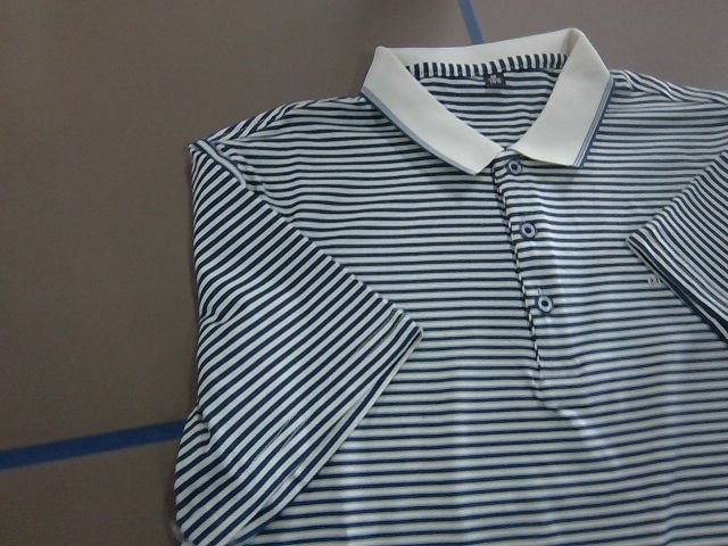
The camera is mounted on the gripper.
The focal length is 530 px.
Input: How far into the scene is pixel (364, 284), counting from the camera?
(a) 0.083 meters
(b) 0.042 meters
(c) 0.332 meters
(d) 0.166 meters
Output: (c) 0.332 meters
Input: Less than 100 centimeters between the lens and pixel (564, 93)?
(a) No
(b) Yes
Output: (b) Yes
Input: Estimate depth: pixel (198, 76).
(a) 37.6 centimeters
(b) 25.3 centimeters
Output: (a) 37.6 centimeters
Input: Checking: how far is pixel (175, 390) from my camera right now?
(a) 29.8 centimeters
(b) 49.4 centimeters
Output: (a) 29.8 centimeters
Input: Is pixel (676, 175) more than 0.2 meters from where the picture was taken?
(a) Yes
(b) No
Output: (a) Yes
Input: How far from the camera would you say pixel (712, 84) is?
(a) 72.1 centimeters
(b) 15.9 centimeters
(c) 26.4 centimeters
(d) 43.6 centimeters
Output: (d) 43.6 centimeters
